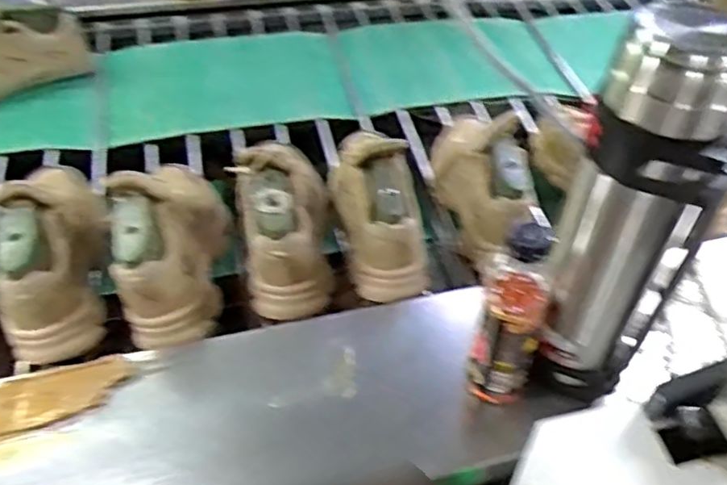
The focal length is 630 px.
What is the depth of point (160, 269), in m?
0.711
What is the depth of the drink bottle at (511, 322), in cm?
64.8
